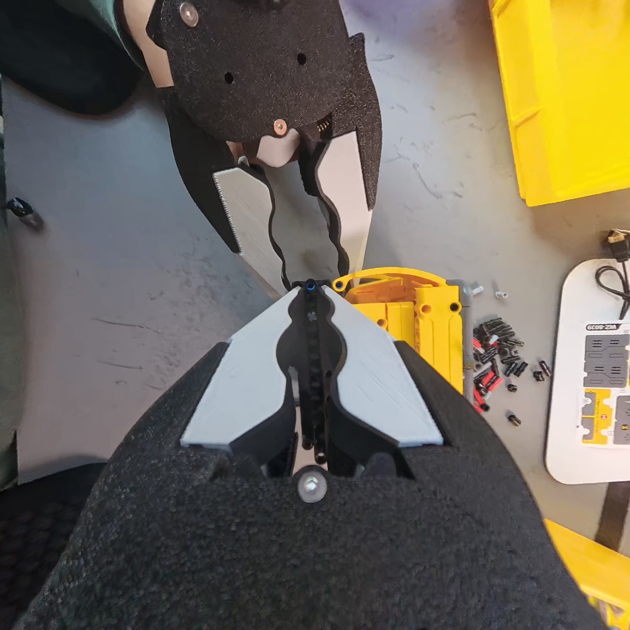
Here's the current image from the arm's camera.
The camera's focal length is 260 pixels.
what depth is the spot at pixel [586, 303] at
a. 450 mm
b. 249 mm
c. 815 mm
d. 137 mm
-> b
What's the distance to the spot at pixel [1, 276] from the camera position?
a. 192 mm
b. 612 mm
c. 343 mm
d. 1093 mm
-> a
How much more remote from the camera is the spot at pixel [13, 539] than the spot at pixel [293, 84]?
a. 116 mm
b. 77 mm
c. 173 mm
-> a
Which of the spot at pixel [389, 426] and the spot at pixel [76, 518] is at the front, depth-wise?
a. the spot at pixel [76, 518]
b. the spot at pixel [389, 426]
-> b
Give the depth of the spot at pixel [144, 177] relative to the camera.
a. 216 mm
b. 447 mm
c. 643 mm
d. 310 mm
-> a
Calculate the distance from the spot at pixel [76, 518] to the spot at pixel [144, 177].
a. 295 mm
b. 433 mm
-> a
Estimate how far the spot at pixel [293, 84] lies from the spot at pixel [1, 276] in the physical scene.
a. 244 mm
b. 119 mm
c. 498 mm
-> a
